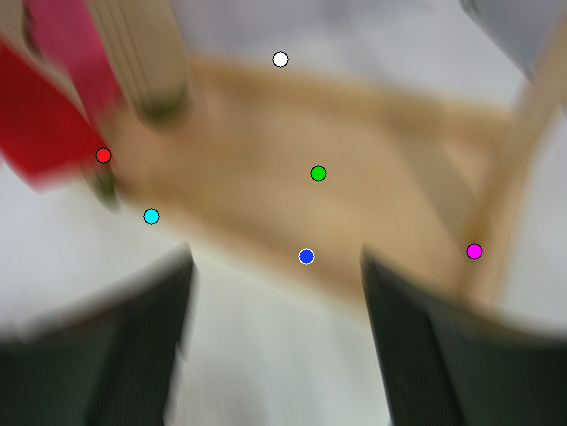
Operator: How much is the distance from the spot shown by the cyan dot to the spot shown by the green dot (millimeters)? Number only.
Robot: 190
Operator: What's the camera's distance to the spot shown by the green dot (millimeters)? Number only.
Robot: 387
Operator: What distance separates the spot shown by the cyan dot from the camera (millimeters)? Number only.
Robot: 378
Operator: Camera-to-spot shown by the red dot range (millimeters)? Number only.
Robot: 297
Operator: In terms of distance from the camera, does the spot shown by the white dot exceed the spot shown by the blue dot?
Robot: Yes.
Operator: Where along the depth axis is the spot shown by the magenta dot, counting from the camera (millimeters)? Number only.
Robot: 301
